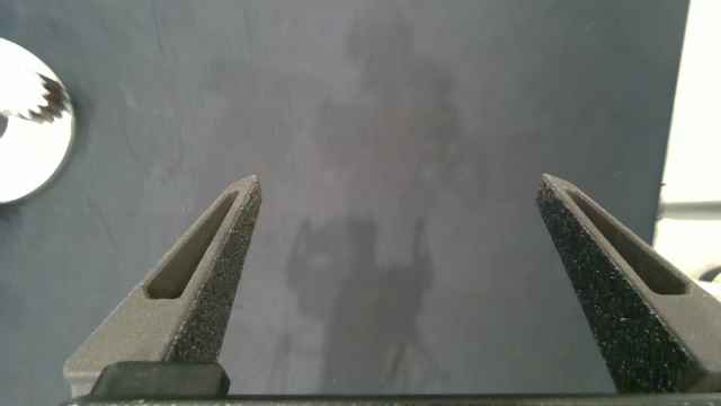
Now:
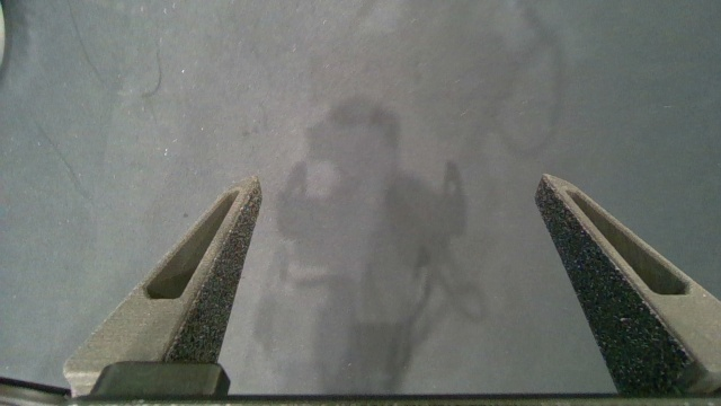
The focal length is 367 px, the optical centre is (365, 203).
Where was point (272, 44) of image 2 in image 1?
[261, 128]
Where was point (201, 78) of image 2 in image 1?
[210, 154]
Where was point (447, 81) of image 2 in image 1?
[388, 144]
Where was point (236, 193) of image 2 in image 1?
on the gripper
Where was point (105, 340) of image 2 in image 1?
on the gripper
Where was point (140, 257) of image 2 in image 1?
hidden
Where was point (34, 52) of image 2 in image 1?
[92, 146]
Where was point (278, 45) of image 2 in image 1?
[266, 128]
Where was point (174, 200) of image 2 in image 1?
hidden
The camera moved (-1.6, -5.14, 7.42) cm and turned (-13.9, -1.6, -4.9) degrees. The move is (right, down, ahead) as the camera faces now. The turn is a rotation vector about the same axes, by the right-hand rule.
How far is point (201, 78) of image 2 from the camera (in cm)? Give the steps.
Match in image 1: (210, 154)
Lens distortion: small
Corrected for the turn = (210, 154) rotated by (13.9, 1.6, 4.9) degrees = (221, 46)
Parallax in y = 46 - 78 = -32 px
Pixels from centre = 46 - 203 = -157 px
Depth = (focal length × move down - pixels from centre × move ahead) / parallax = (367 × (-5.14) - (-157) × 7.42) / (-32) = (-1886.38 - (-1164.94)) / (-32) = -721.44 / (-32) = 22.5 cm
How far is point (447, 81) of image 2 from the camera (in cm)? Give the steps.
Match in image 1: (388, 144)
Lens distortion: small
Corrected for the turn = (388, 144) rotated by (13.9, 1.6, 4.9) degrees = (410, 50)
Parallax in x = 410 - 447 = -37 px
Pixels from centre = 410 - 365 = 45 px
Depth = (focal length × move right - pixels from centre × move ahead) / parallax = (367 × (-1.6) - 45 × 7.42) / (-37) = (-587.2 - 333.9) / (-37) = -921.1 / (-37) = 24.9 cm
